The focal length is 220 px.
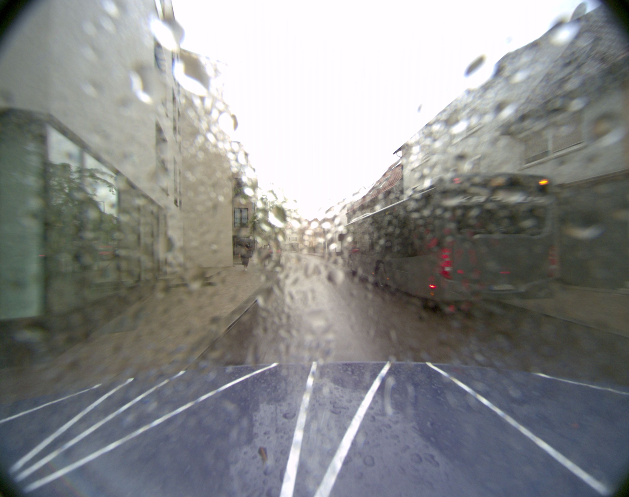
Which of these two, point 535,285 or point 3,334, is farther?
point 535,285

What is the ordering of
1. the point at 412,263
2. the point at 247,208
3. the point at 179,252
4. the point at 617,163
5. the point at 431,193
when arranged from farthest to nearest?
the point at 247,208 > the point at 179,252 > the point at 617,163 > the point at 412,263 > the point at 431,193

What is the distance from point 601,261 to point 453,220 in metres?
6.01

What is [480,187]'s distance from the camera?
167 inches

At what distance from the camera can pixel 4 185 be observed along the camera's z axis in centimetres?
293

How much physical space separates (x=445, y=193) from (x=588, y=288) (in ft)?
21.4

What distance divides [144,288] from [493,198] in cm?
990

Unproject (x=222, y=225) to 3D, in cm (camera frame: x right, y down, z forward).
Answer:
(-612, -170, 1456)

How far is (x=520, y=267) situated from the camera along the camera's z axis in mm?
4425

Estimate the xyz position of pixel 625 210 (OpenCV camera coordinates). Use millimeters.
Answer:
(8315, -1094, 5936)

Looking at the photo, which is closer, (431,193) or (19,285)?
(19,285)

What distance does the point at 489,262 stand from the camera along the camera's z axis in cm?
435

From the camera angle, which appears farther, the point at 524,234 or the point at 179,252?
the point at 179,252

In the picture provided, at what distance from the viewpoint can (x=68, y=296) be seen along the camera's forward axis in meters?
3.98

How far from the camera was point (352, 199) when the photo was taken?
36.2m

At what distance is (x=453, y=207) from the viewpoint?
170 inches

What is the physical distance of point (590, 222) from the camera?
6618 mm

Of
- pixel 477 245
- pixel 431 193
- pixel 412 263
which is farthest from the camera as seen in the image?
pixel 412 263

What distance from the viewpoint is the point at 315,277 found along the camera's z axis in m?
11.9

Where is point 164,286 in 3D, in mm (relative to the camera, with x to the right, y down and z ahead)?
(-5518, 1300, 8041)

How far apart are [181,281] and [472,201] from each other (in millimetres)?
9228

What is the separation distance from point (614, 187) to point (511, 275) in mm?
5186

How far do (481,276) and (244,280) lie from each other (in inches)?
362
